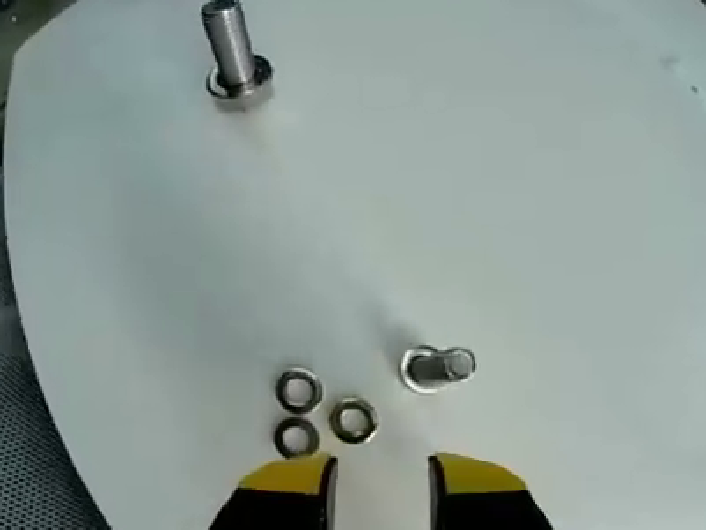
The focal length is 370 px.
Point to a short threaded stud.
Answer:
[433,368]

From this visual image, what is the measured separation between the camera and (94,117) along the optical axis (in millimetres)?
194

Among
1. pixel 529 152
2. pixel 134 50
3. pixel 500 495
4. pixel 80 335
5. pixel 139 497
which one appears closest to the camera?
pixel 500 495

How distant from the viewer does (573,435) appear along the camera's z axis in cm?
14.1

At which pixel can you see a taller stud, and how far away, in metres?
[231,48], 0.153 metres

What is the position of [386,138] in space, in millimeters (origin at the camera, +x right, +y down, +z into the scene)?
(17, -66, 186)

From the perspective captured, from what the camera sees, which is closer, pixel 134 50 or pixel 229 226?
pixel 229 226

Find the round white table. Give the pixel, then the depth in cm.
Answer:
[569, 169], 18.6 cm

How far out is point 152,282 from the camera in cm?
16.0

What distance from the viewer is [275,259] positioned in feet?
0.538

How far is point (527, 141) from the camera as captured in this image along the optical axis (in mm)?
190

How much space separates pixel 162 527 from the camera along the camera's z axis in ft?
0.406

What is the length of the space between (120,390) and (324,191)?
13.7cm

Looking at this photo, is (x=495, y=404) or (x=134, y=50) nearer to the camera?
(x=495, y=404)

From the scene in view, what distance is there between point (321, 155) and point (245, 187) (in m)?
0.041

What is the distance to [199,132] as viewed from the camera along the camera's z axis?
0.187 metres

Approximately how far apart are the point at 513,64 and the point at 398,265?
17.1cm

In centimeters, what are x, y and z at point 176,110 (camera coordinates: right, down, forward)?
(-10.5, -9.4, 19.3)

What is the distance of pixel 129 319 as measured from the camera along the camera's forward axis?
154 mm

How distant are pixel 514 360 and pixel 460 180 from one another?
0.091m
